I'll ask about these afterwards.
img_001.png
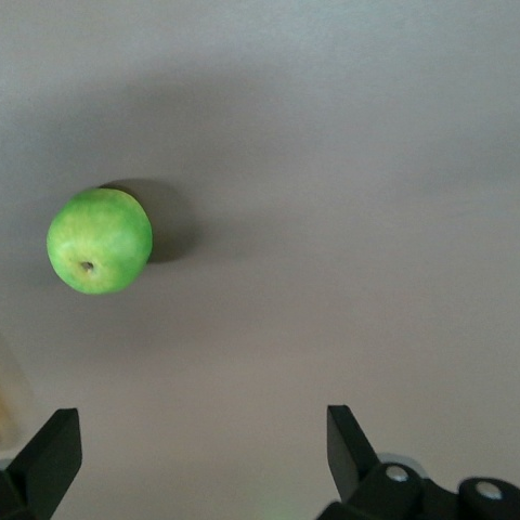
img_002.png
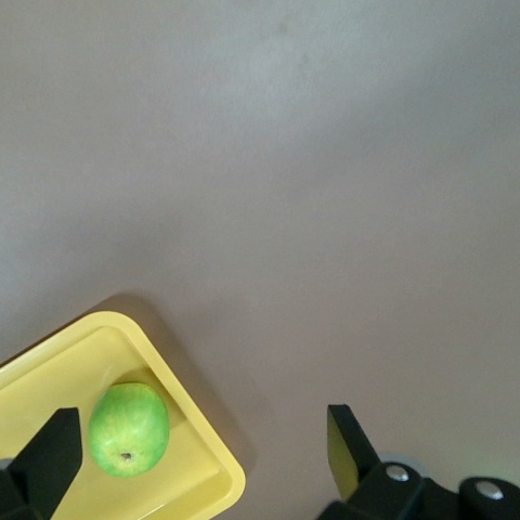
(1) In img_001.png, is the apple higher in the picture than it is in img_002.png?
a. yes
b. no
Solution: a.
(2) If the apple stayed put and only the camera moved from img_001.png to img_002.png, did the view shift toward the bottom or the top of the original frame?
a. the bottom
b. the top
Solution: b.
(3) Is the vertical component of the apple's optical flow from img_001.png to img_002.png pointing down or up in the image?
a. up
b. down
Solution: b.
